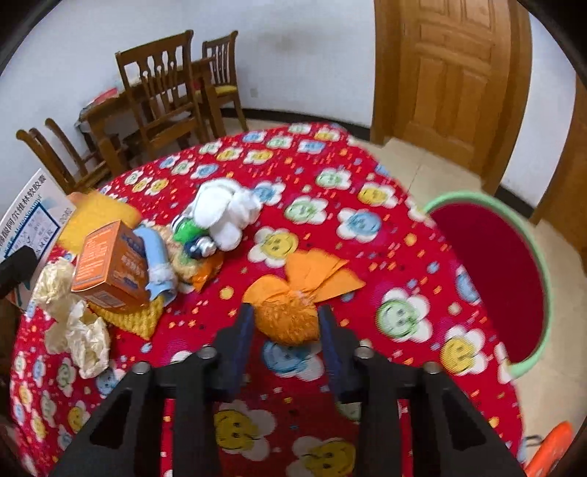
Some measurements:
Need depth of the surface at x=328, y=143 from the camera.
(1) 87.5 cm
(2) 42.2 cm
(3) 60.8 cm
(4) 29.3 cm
4

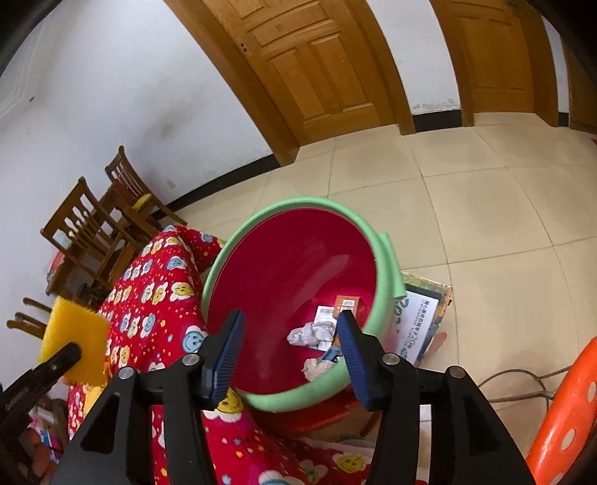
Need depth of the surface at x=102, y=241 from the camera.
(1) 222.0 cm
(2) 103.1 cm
2

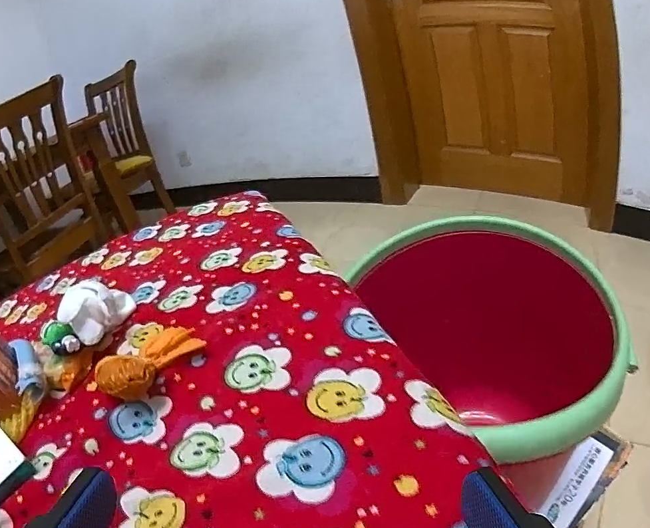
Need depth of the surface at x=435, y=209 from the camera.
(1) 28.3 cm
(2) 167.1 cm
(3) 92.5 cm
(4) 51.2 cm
2

